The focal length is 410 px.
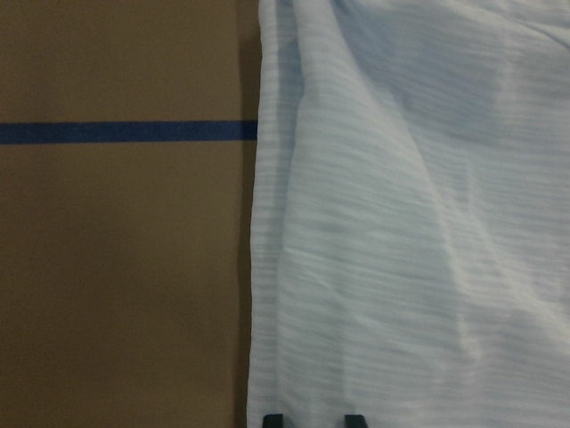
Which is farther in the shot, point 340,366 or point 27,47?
point 27,47

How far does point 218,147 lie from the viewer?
19.7 cm

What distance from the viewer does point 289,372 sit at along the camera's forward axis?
17.0 centimetres

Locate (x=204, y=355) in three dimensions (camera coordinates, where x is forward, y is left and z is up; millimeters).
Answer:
(185, 36, -62)

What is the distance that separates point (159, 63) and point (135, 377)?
0.146 meters

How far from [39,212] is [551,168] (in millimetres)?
245

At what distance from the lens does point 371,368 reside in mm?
173

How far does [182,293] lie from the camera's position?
0.188 m

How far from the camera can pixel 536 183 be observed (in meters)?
0.206

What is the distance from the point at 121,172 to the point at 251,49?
87 mm

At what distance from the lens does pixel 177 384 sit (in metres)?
0.183

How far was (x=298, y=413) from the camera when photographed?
0.166 meters

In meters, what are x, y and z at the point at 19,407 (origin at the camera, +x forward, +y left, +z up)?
(0.174, 0.113, -0.081)

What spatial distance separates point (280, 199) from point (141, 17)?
113 millimetres

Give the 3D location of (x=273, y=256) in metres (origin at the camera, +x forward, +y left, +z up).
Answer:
(0.184, 0.005, -0.018)

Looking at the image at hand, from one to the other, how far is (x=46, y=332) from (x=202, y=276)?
7.0 centimetres

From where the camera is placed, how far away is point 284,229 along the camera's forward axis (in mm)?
182

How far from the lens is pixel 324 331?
0.171 m

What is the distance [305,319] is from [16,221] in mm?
134

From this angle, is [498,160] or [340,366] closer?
[340,366]
